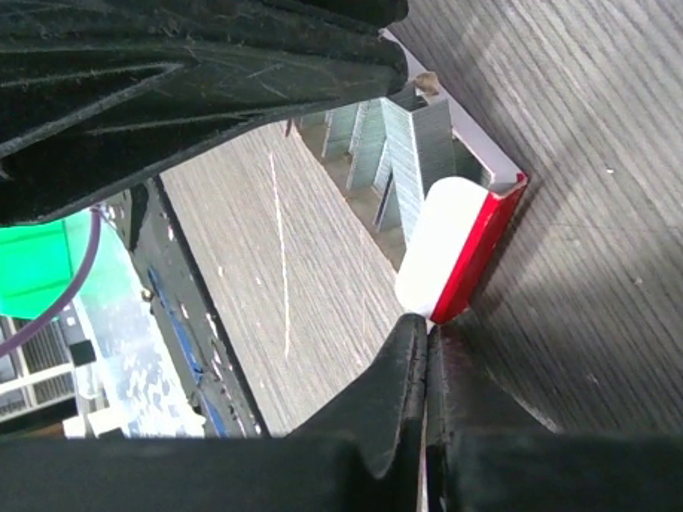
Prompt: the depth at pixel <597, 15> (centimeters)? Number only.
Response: 9.1

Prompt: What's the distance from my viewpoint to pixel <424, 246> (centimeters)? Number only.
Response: 12.4

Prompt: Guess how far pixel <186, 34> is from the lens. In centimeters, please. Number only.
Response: 8.9

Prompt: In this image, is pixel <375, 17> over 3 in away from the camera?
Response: yes

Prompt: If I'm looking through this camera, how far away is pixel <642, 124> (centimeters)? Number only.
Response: 8.9

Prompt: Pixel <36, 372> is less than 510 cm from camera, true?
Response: yes

